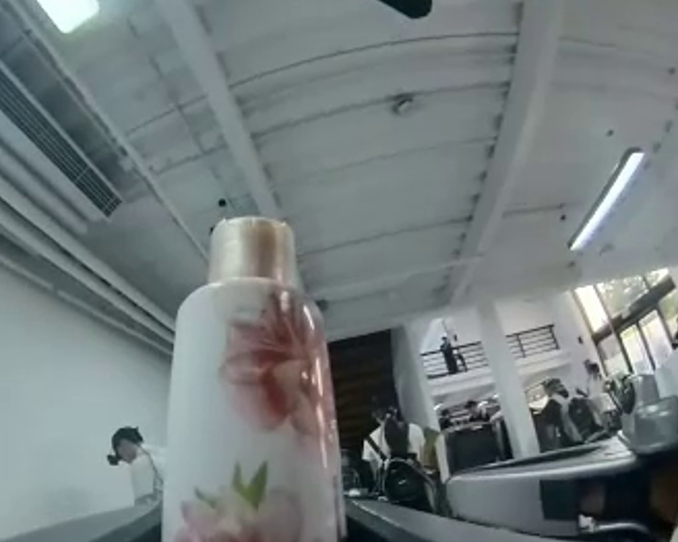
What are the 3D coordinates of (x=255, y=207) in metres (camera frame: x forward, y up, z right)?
(2.253, 0.470, -0.584)

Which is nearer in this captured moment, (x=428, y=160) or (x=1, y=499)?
(x=1, y=499)

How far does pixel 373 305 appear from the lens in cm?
381.1

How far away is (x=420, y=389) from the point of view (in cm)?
368.4

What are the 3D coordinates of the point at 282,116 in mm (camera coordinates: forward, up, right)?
(1784, 893, -288)

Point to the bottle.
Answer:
(255, 526)

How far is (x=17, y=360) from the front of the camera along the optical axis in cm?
124.2

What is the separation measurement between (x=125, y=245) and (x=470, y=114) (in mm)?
2603

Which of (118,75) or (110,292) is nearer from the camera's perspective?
(118,75)

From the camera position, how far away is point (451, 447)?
10.464 feet

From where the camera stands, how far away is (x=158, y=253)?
7.530 ft

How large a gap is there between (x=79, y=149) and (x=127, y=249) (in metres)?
1.010

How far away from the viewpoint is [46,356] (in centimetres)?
147.9

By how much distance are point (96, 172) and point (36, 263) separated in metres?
0.874

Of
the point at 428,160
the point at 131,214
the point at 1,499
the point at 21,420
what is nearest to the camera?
the point at 1,499

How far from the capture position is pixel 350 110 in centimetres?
186.9

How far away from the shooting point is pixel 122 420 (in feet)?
6.637

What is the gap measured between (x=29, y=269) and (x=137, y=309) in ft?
3.042
